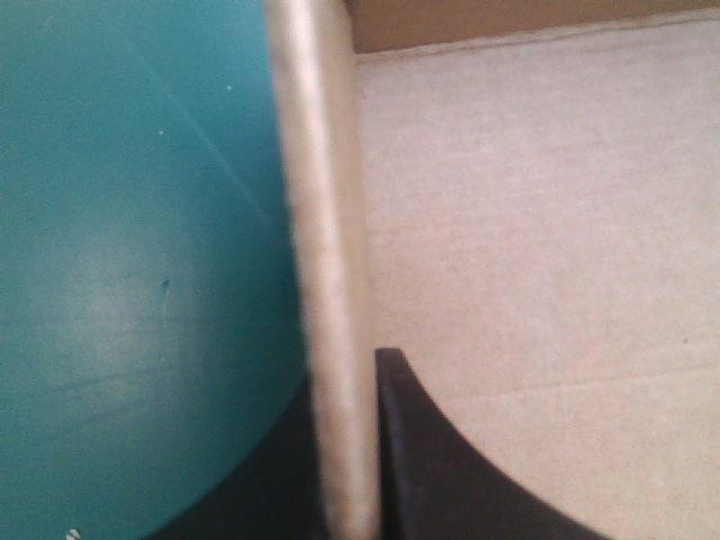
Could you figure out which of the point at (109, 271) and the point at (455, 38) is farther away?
The point at (109, 271) is deeper.
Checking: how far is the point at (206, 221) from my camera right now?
172 mm or so.
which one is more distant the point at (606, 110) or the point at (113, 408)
My answer is the point at (113, 408).
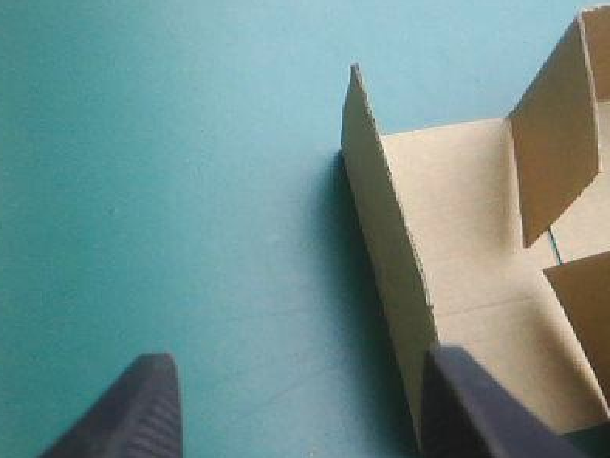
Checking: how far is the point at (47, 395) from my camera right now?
387 mm or so.
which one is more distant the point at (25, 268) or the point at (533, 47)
My answer is the point at (533, 47).
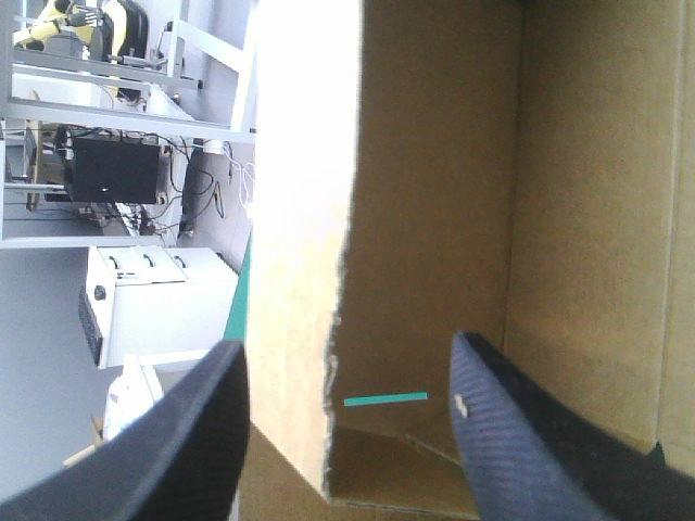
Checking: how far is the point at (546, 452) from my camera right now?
72 mm or so.
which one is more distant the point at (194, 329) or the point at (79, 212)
My answer is the point at (79, 212).
